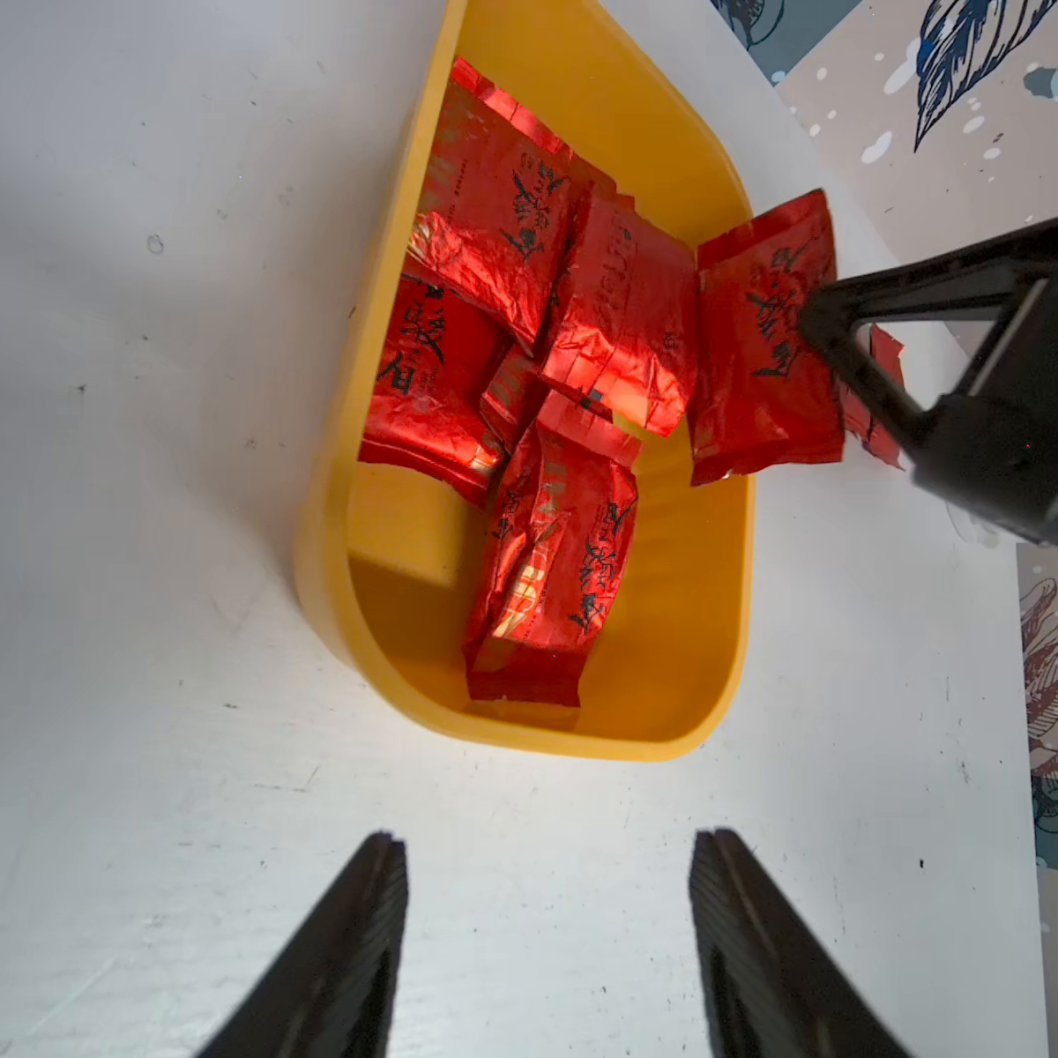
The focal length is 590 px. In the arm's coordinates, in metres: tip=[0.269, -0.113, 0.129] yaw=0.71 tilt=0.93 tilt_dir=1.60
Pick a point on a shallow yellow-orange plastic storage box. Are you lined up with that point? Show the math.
Shallow yellow-orange plastic storage box: pixel (391, 534)
Going straight down, the gripper lands at: (307, 756)
Gap right in the image ≈ 0.022 m
Gap up in the image ≈ 0.067 m
Image right, in the arm's axes = (cos(yaw), sin(yaw)) = (cos(0.71), sin(0.71)) = (0.758, 0.652)
Image up, in the arm's axes = (-sin(yaw), cos(yaw)) = (-0.652, 0.758)
Move = gap right · image right + gap up · image up = 0.022 · (0.758, 0.652) + 0.067 · (-0.652, 0.758) = (-0.027, 0.065) m
New position = tip + move = (0.269, -0.113) + (-0.027, 0.065) = (0.242, -0.048) m
Length of the move = √((-0.027)² + 0.065²) = 0.070 m
Lined up (within 0.02 m)? 0.070 ≥ 0.02, so no
